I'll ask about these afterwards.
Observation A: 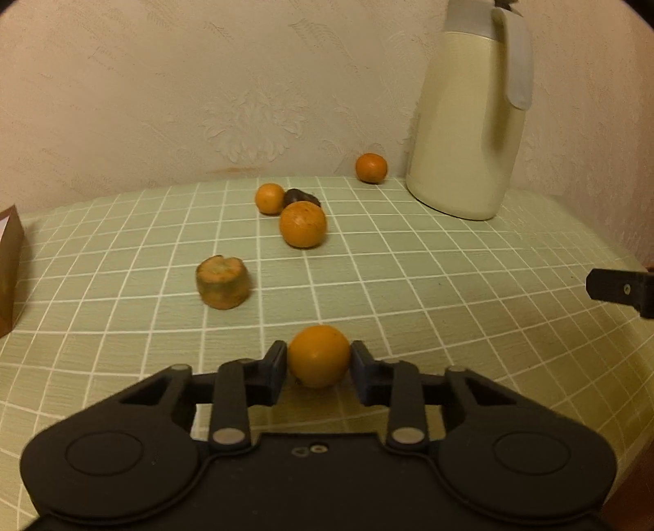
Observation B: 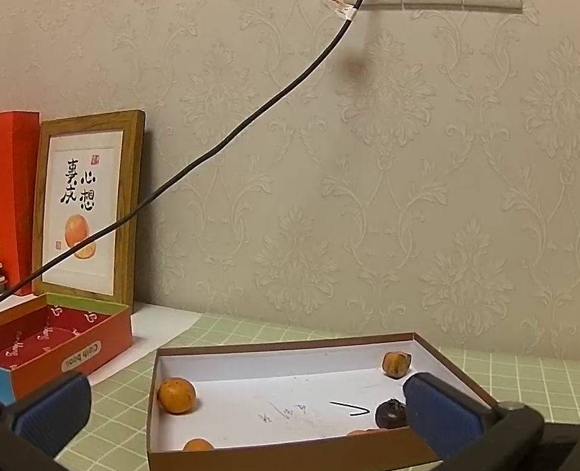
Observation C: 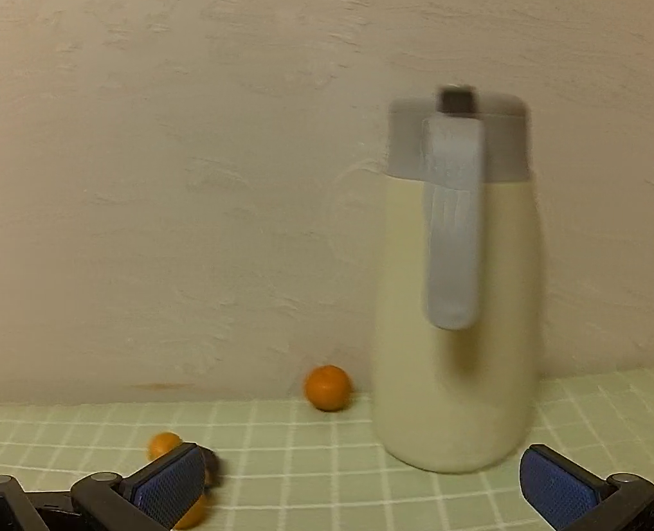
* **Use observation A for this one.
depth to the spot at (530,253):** 28.6cm
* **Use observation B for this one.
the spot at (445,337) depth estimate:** 69.3cm
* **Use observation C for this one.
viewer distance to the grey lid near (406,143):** 29.9cm
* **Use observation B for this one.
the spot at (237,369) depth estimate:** 56.8cm
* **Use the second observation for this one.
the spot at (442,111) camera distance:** 64.9cm
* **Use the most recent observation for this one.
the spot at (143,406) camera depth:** 45.0cm
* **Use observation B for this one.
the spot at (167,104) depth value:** 79.3cm
